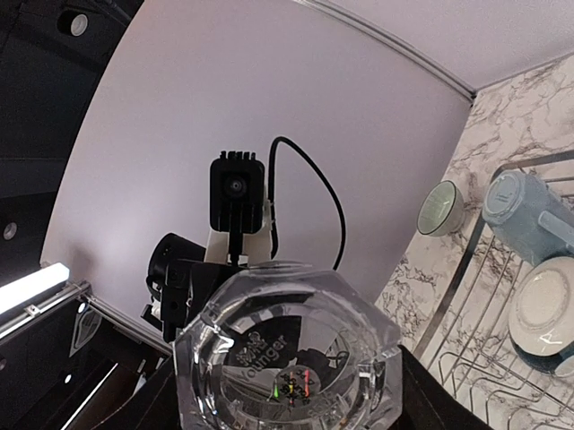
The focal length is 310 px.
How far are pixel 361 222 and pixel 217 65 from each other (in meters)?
0.542

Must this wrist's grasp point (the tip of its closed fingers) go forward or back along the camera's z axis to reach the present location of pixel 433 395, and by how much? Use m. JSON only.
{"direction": "back", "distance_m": 0.032}

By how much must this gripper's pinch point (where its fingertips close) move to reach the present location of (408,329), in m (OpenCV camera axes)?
(0.236, 0.163, 0.416)

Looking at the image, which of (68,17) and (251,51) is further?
(68,17)

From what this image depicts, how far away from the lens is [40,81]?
5.667ft

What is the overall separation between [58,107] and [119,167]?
208.8 cm

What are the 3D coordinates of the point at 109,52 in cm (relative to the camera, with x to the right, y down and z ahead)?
(-160.3, -151.4, 234.6)

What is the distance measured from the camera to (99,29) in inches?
80.76

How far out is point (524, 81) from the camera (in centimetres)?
44.3

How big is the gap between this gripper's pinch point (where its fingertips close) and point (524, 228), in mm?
261

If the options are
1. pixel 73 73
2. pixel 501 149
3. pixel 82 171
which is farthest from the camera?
pixel 73 73

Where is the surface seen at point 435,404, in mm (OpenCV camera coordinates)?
(38, 47, 59)

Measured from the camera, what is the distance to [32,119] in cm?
181.9

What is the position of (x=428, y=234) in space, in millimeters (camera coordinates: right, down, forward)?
(264, 38, 506)

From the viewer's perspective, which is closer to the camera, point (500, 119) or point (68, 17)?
point (500, 119)

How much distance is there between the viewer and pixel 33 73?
1.622 m

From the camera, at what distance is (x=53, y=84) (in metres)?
1.879

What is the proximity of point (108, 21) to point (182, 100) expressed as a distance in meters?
2.355

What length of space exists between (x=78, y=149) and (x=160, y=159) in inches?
10.85

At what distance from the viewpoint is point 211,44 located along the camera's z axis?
28.11 inches

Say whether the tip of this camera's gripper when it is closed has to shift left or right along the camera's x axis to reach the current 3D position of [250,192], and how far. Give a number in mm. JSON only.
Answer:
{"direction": "left", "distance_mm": 20}

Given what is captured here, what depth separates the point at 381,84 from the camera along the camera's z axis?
0.720 m

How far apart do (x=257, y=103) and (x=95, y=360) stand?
5.067m

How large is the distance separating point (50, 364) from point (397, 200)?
4.738 m

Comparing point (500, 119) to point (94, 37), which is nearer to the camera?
point (500, 119)

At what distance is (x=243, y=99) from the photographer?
729 millimetres

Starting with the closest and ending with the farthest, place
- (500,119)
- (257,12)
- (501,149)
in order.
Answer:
(501,149) < (500,119) < (257,12)
